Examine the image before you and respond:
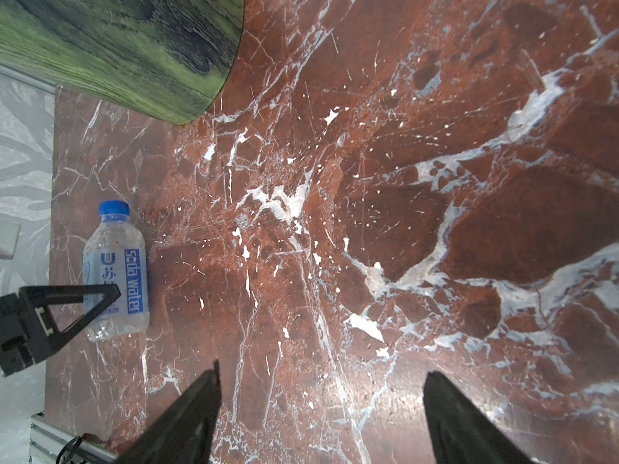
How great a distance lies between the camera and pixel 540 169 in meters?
0.140

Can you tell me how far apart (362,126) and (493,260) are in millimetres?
125

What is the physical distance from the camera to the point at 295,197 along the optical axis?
231 mm

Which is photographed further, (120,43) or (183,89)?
(183,89)

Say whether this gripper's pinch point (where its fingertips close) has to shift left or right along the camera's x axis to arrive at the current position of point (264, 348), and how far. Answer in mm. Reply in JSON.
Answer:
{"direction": "left", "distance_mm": 42}

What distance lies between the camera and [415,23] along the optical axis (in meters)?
0.185

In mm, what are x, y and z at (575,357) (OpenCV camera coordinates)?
(135, 59, 126)

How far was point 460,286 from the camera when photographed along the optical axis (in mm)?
157

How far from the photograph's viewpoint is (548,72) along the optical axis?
5.56 inches

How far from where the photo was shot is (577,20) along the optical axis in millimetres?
136

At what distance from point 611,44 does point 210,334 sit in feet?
1.164

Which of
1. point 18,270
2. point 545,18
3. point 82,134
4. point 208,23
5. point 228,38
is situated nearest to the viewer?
point 545,18

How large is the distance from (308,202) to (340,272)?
6.2 centimetres

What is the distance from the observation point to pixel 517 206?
144mm

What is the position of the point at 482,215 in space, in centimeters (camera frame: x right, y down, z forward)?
(10.4, -0.9, 15.3)

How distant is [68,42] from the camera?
0.208m

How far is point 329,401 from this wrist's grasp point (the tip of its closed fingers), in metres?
0.127

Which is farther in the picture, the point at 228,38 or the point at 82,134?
the point at 82,134

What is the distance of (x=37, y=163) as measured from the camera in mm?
657

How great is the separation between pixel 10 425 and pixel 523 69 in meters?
0.949

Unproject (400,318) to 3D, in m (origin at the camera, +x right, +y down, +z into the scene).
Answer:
(0.062, 0.055, 0.175)

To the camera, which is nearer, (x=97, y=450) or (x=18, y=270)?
(x=97, y=450)

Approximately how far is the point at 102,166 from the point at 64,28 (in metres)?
0.321

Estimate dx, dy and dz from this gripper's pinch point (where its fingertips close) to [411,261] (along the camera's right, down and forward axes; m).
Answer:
(0.067, -0.033, 0.080)

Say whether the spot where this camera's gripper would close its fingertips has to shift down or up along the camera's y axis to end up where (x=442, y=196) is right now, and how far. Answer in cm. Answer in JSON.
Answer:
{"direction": "up", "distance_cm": 7.2}

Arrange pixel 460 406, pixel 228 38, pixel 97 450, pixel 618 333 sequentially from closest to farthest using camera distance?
pixel 460 406, pixel 618 333, pixel 228 38, pixel 97 450

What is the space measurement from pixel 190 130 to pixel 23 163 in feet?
2.006
